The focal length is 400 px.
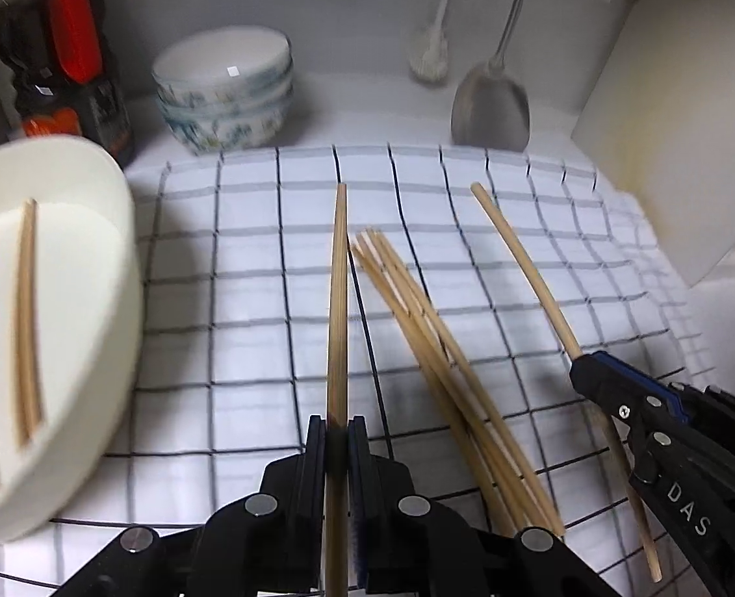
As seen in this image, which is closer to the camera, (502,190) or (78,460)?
(78,460)

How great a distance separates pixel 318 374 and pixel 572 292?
21.6 centimetres

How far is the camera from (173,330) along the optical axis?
22.2cm

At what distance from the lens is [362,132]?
0.388 metres

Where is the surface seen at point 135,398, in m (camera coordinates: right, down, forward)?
(-0.130, 0.055, 0.192)

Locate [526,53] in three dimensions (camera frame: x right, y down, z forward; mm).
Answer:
(196, -298, 390)

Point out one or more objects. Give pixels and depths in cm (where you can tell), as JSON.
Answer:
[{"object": "checked cloth", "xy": [499, 258], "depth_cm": 30.4}, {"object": "cream bowl", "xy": [103, 206], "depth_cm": 22.7}, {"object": "single chopstick", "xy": [336, 310]}]

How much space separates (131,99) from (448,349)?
0.383 meters

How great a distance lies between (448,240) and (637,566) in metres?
0.280

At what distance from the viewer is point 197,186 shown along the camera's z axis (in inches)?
11.05

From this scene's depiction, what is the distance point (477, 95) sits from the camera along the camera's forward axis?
33.7 centimetres

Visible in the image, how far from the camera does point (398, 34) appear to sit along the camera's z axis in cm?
35.2

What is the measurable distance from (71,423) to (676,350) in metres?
0.427

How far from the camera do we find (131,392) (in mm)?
193

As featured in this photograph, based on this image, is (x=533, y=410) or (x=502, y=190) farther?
(x=502, y=190)

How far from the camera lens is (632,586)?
162 mm

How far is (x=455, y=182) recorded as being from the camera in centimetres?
33.3
